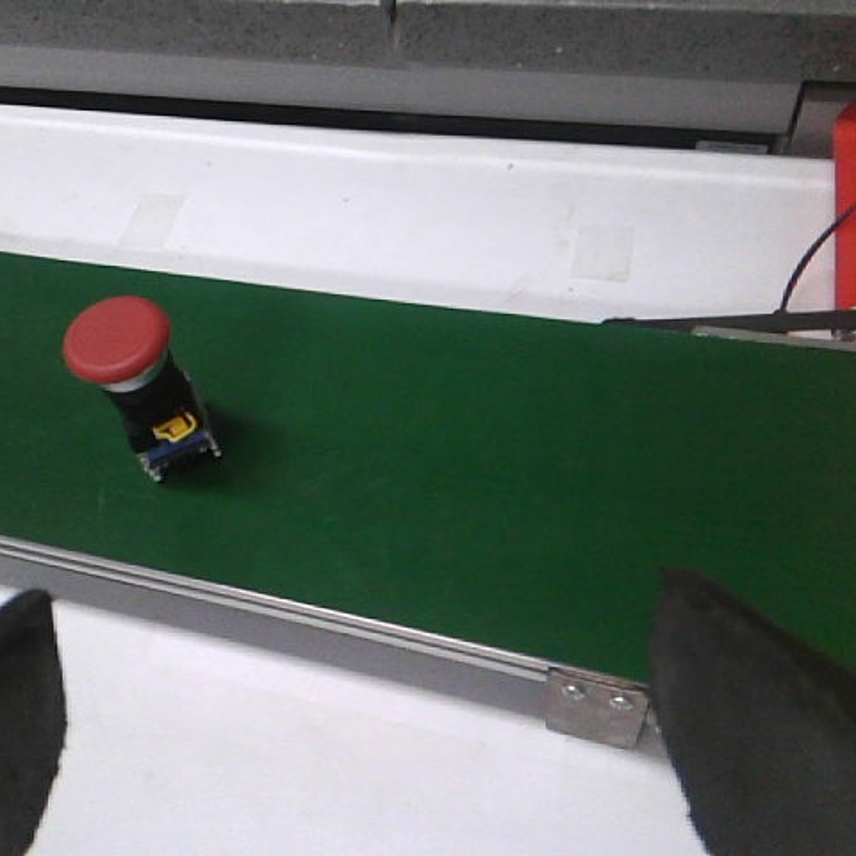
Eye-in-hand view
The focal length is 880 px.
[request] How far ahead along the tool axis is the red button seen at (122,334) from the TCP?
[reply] Approx. 7.6 in.
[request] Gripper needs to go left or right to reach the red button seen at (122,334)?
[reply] Left.
